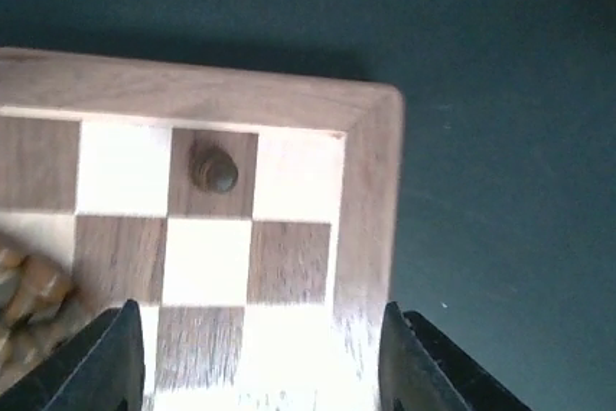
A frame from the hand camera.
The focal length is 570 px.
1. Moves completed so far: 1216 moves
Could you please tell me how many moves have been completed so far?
So far, 1216 moves have been completed.
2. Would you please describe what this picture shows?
A gripper's two dark fingers are over the corner of a wooden checkered board with a small dark brown piece on it, resting on a dark surface.
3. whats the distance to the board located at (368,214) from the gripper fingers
0.121 m.
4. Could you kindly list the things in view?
Checkered wooden board, dark brown piece, cluster of brownish objects, two gripper fingers, dark surface
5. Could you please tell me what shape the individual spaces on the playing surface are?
They are square.
